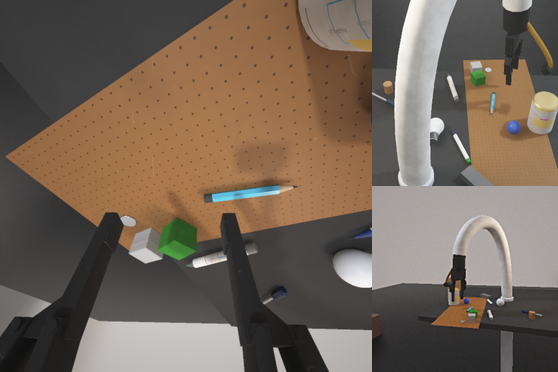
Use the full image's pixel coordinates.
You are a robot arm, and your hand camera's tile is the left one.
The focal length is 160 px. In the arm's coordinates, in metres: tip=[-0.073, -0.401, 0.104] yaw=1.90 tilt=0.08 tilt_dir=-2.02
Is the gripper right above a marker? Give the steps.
Marker: at (219, 256)
Spot straight below the gripper: (181, 162)
Error right in the picture ≈ 0.057 m
Error up in the picture ≈ -0.171 m
Picture right, in the arm's axes = (cos(yaw), sin(yaw)) = (cos(1.90), sin(1.90)) = (-0.323, 0.946)
Picture up, in the arm's axes = (-sin(yaw), cos(yaw)) = (-0.946, -0.323)
Move = error right × picture right + error up × picture up = 0.057 × (-0.323, 0.946) + (-0.171) × (-0.946, -0.323) = (0.143, 0.109) m
Goal = tip + move = (-0.073, -0.401) + (0.143, 0.109) = (0.070, -0.292) m
Distance to move = √(0.143² + 0.109²) = 0.180 m
Lined up (within 0.02 m)? 0.180 ≥ 0.02, so no
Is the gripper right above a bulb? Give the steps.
Bulb: at (354, 267)
Spot straight below the gripper: (181, 162)
Error right in the picture ≈ 0.226 m
Error up in the picture ≈ -0.134 m
Picture right, in the arm's axes = (cos(yaw), sin(yaw)) = (cos(1.90), sin(1.90)) = (-0.323, 0.946)
Picture up, in the arm's axes = (-sin(yaw), cos(yaw)) = (-0.946, -0.323)
Move = error right × picture right + error up × picture up = 0.226 × (-0.323, 0.946) + (-0.134) × (-0.946, -0.323) = (0.054, 0.257) m
Goal = tip + move = (-0.073, -0.401) + (0.054, 0.257) = (-0.019, -0.144) m
Distance to move = √(0.054² + 0.257²) = 0.263 m
Lined up (within 0.02 m)? 0.263 ≥ 0.02, so no
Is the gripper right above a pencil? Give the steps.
Pencil: at (246, 192)
Spot straight below the gripper: (181, 162)
Error right in the picture ≈ 0.071 m
Error up in the picture ≈ -0.031 m
Picture right, in the arm's axes = (cos(yaw), sin(yaw)) = (cos(1.90), sin(1.90)) = (-0.323, 0.946)
Picture up, in the arm's axes = (-sin(yaw), cos(yaw)) = (-0.946, -0.323)
Move = error right × picture right + error up × picture up = 0.071 × (-0.323, 0.946) + (-0.031) × (-0.946, -0.323) = (0.006, 0.077) m
Goal = tip + move = (-0.073, -0.401) + (0.006, 0.077) = (-0.067, -0.324) m
Distance to move = √(0.006² + 0.077²) = 0.077 m
Lined up (within 0.02 m)? 0.077 ≥ 0.02, so no
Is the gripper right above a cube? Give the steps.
Cube: at (178, 239)
Spot straight below the gripper: (181, 162)
Error right in the picture ≈ -0.004 m
Error up in the picture ≈ -0.092 m
Picture right, in the arm's axes = (cos(yaw), sin(yaw)) = (cos(1.90), sin(1.90)) = (-0.323, 0.946)
Picture up, in the arm's axes = (-sin(yaw), cos(yaw)) = (-0.946, -0.323)
Move = error right × picture right + error up × picture up = -0.004 × (-0.323, 0.946) + (-0.092) × (-0.946, -0.323) = (0.088, 0.026) m
Goal = tip + move = (-0.073, -0.401) + (0.088, 0.026) = (0.015, -0.375) m
Distance to move = √(0.088² + 0.026²) = 0.092 m
Lined up (within 0.02 m)? 0.092 ≥ 0.02, so no
